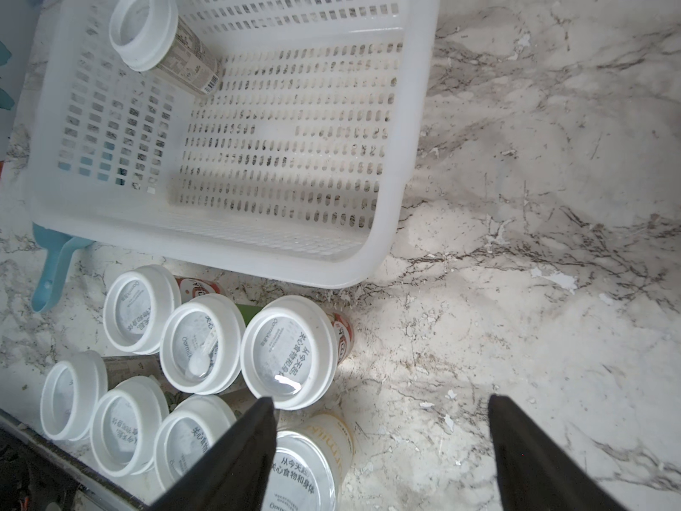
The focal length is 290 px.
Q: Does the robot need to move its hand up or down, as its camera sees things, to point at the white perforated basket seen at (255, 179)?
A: Up in the wrist-cam view.
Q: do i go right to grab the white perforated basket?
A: No
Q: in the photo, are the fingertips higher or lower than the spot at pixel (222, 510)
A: The fingertips are higher in the photo.
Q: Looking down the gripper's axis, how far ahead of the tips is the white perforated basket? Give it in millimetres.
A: Still 242 mm.
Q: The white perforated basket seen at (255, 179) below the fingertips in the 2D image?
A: No.
